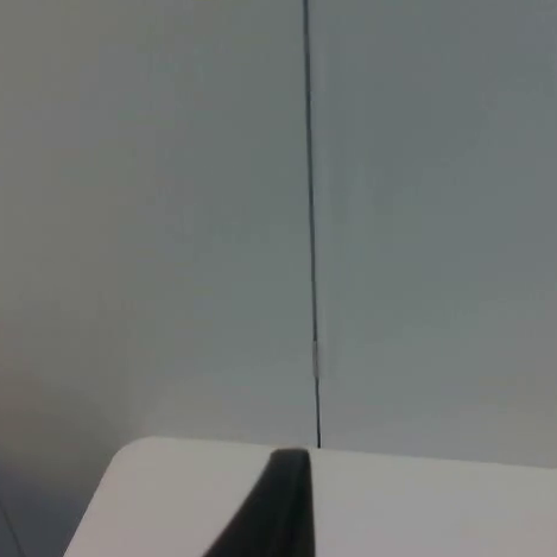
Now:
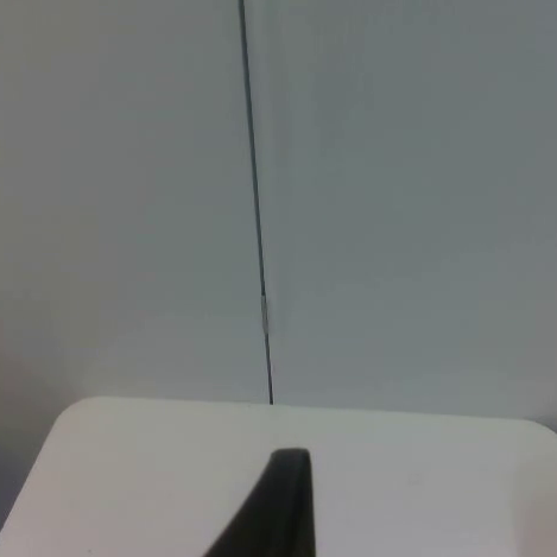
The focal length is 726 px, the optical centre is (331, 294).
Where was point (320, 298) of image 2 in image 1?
[369, 345]
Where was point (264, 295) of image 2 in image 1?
[315, 340]
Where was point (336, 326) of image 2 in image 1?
[385, 372]
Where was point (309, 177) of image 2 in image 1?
[362, 229]
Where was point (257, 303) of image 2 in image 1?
[308, 348]
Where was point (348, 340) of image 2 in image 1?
[396, 386]
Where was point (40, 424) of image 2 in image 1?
[96, 463]
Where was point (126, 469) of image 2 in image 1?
[179, 509]
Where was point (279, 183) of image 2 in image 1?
[333, 234]
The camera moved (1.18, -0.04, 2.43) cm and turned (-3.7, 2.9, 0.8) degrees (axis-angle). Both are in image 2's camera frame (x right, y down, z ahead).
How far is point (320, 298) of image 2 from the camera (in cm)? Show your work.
In image 1: (369, 345)
Lens distortion: small
Corrected for the turn = (369, 345) rotated by (3.7, -2.9, -0.8) degrees = (333, 298)
Disparity in x = 333 - 320 = 13 px
Pixels from centre = 333 - 331 = 2 px
Depth = (focal length · move right - pixels from centre · move ahead) / disparity = (726 · 1.18 - 2 · 2.43) / 13 = (856.68 - 4.86) / 13 = 851.82 / 13 = 65.5 cm
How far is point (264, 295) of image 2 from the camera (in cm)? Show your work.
In image 1: (315, 340)
Lens distortion: small
Corrected for the turn = (315, 340) rotated by (3.7, -2.9, -0.8) degrees = (279, 294)
Disparity in x = 279 - 264 = 15 px
Pixels from centre = 279 - 331 = -52 px
Depth = (focal length · move right - pixels from centre · move ahead) / disparity = (726 · 1.18 - (-52) · 2.43) / 15 = (856.68 - (-126.36)) / 15 = 983.04 / 15 = 65.5 cm
